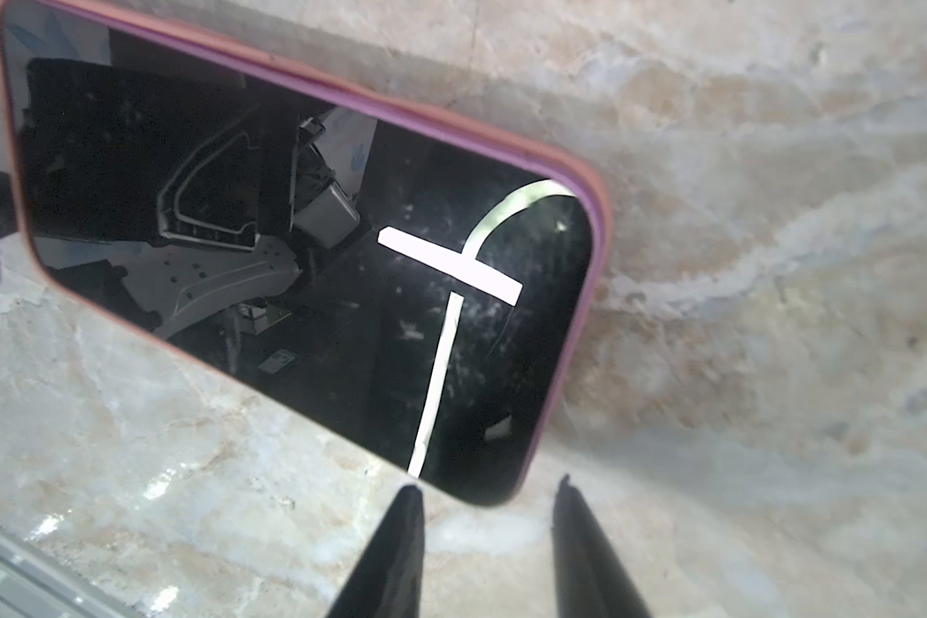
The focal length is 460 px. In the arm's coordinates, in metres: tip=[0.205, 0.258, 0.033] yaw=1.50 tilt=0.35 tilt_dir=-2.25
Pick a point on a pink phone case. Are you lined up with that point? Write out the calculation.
Pink phone case: pixel (190, 39)
Going straight down, the gripper lands at: (491, 488)
Gap right in the image ≈ -0.063 m
Gap up in the image ≈ 0.087 m
Image right, in the arm's axes = (cos(yaw), sin(yaw)) = (cos(1.50), sin(1.50)) = (0.071, 0.997)
Image up, in the arm's axes = (-sin(yaw), cos(yaw)) = (-0.997, 0.071)
Move = gap right · image right + gap up · image up = -0.063 · (0.071, 0.997) + 0.087 · (-0.997, 0.071) = (-0.091, -0.057) m
Goal = tip + move = (0.205, 0.258) + (-0.091, -0.057) = (0.114, 0.201) m
Distance to move = √((-0.091)² + (-0.057)²) = 0.107 m
Lined up (within 0.02 m)? 0.107 ≥ 0.02, so no
